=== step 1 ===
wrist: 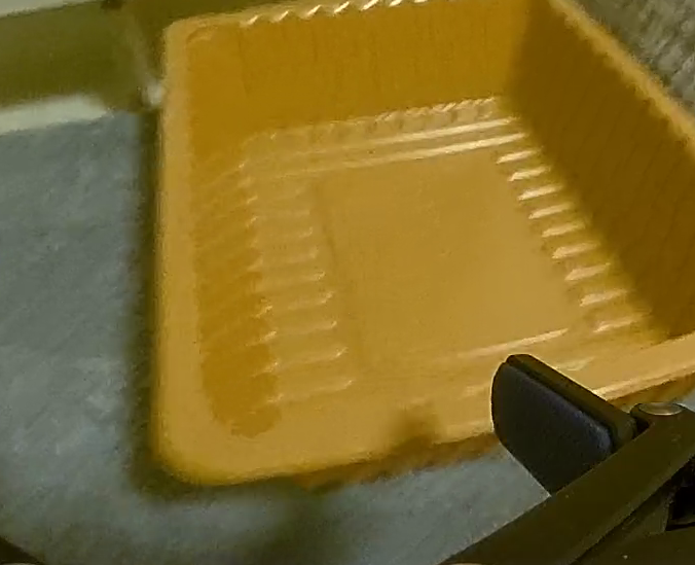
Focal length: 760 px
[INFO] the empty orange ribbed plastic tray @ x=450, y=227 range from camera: 35 cm
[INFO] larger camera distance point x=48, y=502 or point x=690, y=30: point x=690, y=30
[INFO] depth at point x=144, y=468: 27 cm
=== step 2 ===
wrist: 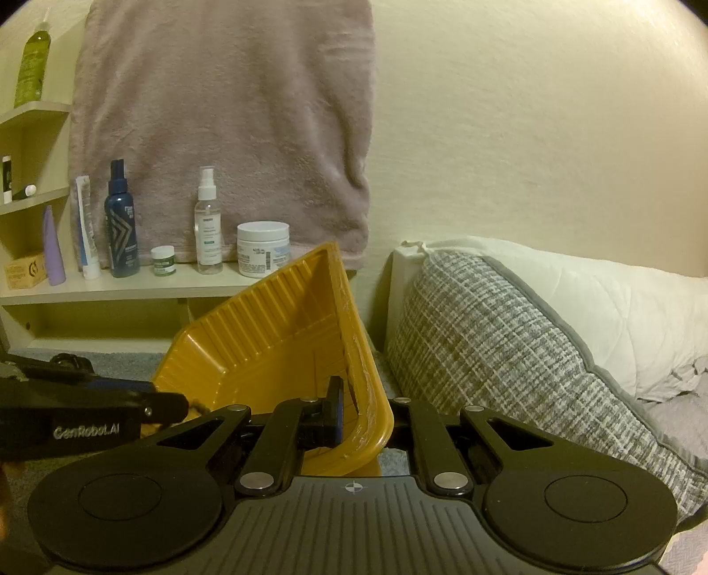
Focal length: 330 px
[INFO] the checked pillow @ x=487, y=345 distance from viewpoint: 26 cm
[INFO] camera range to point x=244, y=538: 4 cm
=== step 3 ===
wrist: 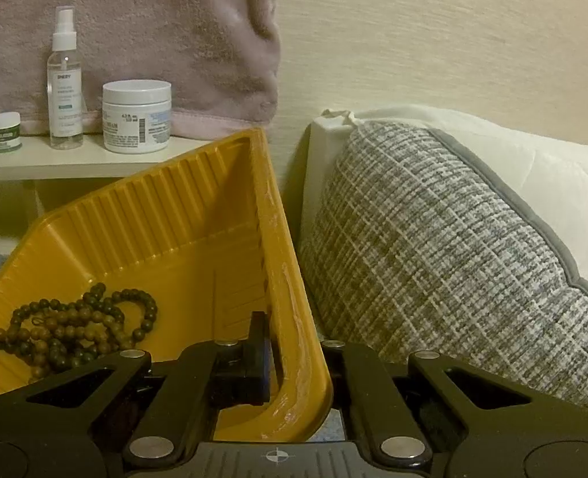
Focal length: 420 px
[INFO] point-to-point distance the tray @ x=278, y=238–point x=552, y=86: 63 cm
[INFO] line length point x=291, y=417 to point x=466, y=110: 56 cm
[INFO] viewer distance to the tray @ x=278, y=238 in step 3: 16 cm
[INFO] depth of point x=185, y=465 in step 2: 6 cm
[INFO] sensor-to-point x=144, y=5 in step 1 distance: 40 cm
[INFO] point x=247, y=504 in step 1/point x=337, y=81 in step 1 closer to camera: point x=247, y=504 in step 1
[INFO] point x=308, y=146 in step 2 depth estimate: 37 cm
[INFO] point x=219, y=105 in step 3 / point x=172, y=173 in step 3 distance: 12 cm
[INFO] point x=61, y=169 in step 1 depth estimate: 40 cm
